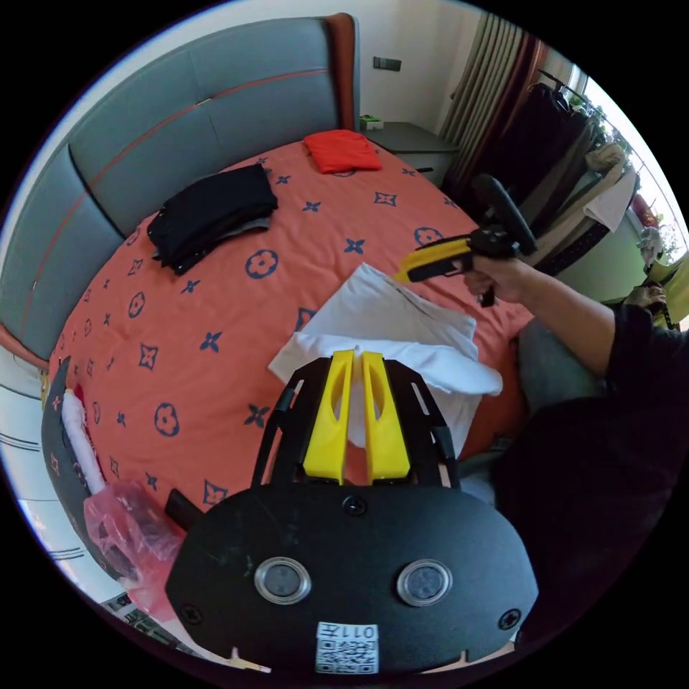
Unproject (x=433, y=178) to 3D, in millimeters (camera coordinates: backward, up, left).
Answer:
(-848, 992, -494)

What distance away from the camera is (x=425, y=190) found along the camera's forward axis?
478 mm

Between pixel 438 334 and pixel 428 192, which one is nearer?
pixel 438 334

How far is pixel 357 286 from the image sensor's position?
0.385 meters

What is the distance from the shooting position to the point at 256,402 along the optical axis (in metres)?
0.334

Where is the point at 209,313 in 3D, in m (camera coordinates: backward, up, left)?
(-0.366, 0.078, 0.293)

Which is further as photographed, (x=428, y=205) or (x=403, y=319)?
(x=428, y=205)

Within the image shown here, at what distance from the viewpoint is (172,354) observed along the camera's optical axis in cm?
34.2

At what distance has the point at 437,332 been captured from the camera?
36.7 cm

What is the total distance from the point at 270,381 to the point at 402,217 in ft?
1.607

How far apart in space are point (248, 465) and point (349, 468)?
7.19 inches

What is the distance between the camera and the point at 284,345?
1.177 ft

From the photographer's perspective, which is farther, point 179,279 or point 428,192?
point 428,192

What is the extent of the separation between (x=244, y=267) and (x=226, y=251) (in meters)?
0.084

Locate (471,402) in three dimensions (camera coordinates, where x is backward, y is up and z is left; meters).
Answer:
(-0.337, -0.100, -0.237)

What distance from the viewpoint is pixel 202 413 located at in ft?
1.049

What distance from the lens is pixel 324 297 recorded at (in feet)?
1.261

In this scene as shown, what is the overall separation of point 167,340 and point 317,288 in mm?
364

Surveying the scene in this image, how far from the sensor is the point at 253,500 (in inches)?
1.81

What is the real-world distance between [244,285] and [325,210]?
276 mm

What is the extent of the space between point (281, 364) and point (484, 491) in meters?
0.412
